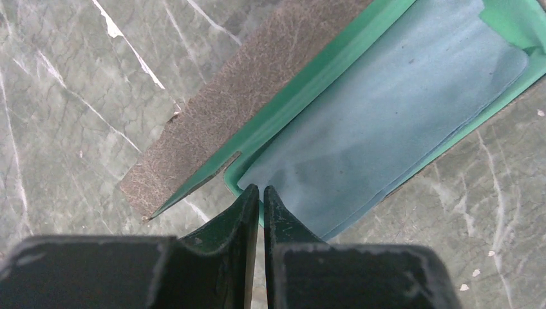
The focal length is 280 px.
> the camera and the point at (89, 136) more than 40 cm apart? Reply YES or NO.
NO.
